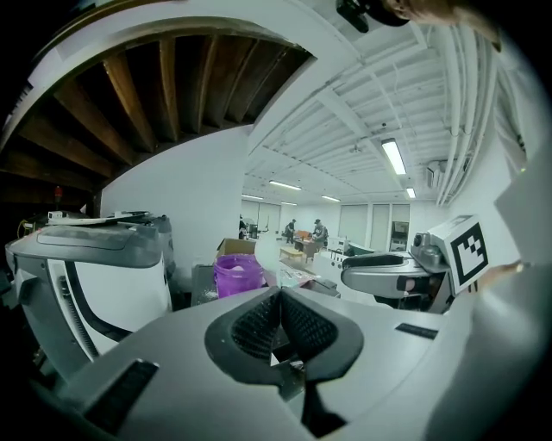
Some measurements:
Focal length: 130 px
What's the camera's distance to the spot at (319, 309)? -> ~0.2 ft
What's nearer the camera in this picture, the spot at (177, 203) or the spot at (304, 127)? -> the spot at (177, 203)
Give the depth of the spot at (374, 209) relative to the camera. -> ~15.1 ft
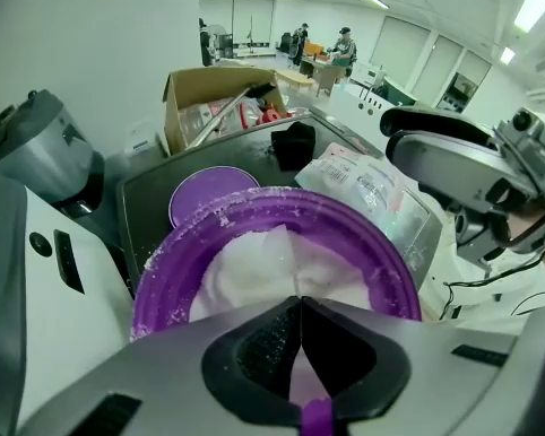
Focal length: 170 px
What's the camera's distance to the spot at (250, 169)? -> ~1.2 ft
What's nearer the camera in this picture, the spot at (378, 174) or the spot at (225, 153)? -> the spot at (378, 174)
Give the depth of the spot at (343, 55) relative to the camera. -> ~9.0 ft
